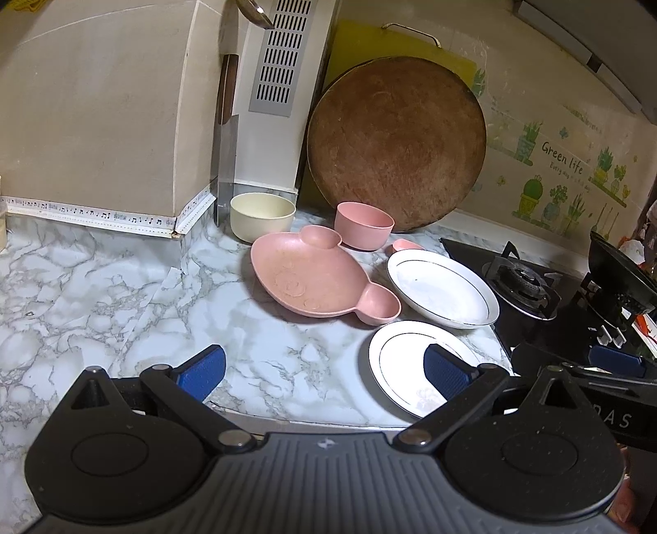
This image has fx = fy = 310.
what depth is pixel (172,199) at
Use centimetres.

Somewhere near 36.6 centimetres.

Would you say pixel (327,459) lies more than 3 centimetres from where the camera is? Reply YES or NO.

YES

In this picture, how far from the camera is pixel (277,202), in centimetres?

Around 56.2 centimetres.

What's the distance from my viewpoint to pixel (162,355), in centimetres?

About 28.8 centimetres.

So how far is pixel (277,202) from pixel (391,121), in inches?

They're about 10.6 inches apart.

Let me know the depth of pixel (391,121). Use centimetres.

The camera is 52.8 centimetres from pixel (391,121).

